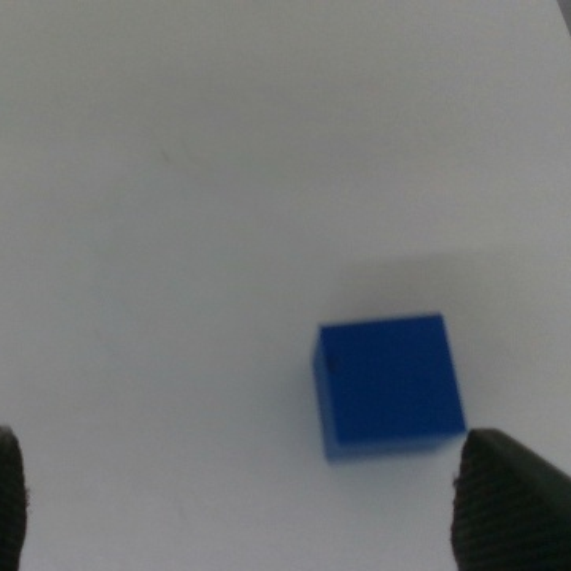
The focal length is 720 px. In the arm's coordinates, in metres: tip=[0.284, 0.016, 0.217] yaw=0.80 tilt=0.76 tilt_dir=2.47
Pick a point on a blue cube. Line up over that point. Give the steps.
Blue cube: at (387, 386)
Where the gripper would land: (260, 549)
Error right in the picture ≈ 0.052 m
Error up in the picture ≈ 0.058 m
Picture right, in the arm's axes = (cos(yaw), sin(yaw)) = (cos(0.80), sin(0.80)) = (0.697, 0.717)
Picture up, in the arm's axes = (-sin(yaw), cos(yaw)) = (-0.717, 0.697)
Move = error right × picture right + error up × picture up = 0.052 × (0.697, 0.717) + 0.058 × (-0.717, 0.697) = (-0.005, 0.078) m
Goal = tip + move = (0.284, 0.016) + (-0.005, 0.078) = (0.279, 0.094) m
Length of the move = √((-0.005)² + 0.078²) = 0.078 m
Lined up already (within 0.02 m)? 0.078 ≥ 0.02, so no
